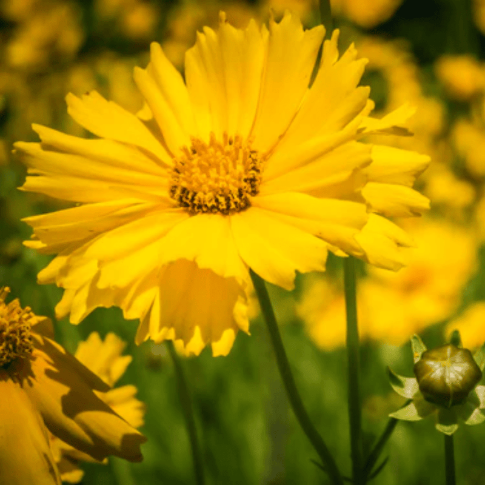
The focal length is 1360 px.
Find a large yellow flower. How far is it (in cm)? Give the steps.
Location: (219, 183)
Opposite edges: (31, 247), (410, 110)
Size in the image = sqrt((410 - 31)^2 + (247 - 110)^2) = 403 px
Actual size: about 5.6 cm
Distance = focal length * actual size / size in the image = 1360 * 5.6 / 403 = 18.9 cm
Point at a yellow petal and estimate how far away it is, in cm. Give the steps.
Location: (285, 77)
Opposite edges: (263, 151), (299, 21)
Size in the image = sqrt((299 - 263)^2 + (151 - 21)^2) = 135 px
Actual size: about 1.9 cm
Distance = focal length * actual size / size in the image = 1360 * 1.9 / 135 = 19.1 cm
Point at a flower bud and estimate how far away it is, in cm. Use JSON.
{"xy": [447, 374], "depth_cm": 18.0}
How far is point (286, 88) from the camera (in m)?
0.197
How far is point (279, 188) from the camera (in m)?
0.195
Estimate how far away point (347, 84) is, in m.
0.186
